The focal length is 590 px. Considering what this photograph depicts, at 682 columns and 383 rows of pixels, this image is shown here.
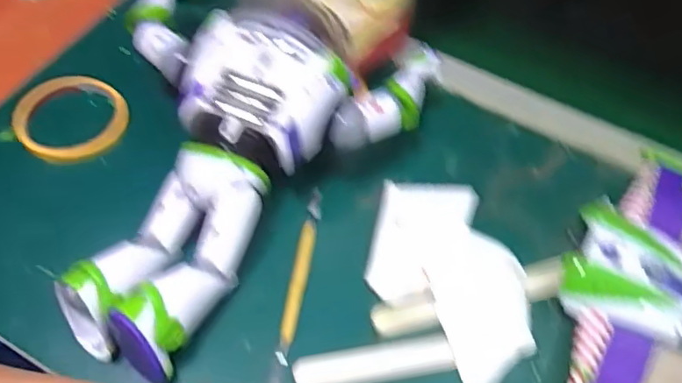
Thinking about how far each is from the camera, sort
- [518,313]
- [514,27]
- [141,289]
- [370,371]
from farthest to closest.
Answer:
[514,27] → [518,313] → [370,371] → [141,289]

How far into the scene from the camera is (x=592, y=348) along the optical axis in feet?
1.413

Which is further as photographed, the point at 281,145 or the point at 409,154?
the point at 409,154

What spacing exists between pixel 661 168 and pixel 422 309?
26.6 centimetres

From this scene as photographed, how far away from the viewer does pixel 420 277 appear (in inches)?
18.16

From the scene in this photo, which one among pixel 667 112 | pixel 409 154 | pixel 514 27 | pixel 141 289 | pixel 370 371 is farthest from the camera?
pixel 667 112

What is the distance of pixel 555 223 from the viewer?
0.503 m

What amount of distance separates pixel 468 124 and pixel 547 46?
1.975 ft

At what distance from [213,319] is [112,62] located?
0.282 meters

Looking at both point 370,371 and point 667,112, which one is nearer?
point 370,371

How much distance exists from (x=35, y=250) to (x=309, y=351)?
8.67 inches

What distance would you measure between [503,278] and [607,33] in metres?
0.733

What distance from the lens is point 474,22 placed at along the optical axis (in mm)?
1021

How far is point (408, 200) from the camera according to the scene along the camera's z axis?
50.4 centimetres

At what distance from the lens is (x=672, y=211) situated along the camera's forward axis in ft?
1.699

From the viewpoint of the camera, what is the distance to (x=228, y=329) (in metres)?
0.420

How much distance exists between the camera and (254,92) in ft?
1.437

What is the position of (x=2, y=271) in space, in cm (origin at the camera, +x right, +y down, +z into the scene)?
(-24.8, 5.9, 42.1)

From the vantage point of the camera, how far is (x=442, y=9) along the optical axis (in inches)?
39.20

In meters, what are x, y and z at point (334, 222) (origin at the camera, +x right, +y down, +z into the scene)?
(-0.005, 0.026, 0.496)

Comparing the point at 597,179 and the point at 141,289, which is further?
the point at 597,179

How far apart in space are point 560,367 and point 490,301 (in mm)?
66

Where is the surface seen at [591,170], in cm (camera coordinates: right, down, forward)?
(21.8, -1.8, 53.5)
